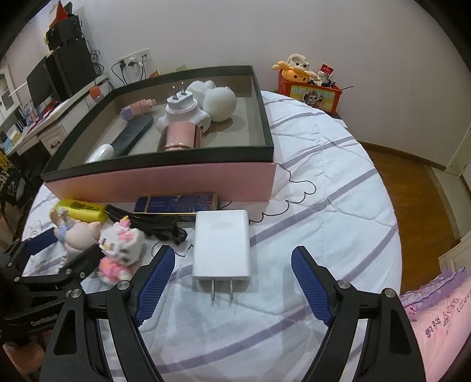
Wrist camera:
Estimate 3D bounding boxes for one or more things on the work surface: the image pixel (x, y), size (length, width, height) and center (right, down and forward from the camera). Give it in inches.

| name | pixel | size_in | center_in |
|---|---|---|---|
| pink box | [238, 181] | [10.9, 0.4, 1.6] | [-4.3, -0.1, 5.9] |

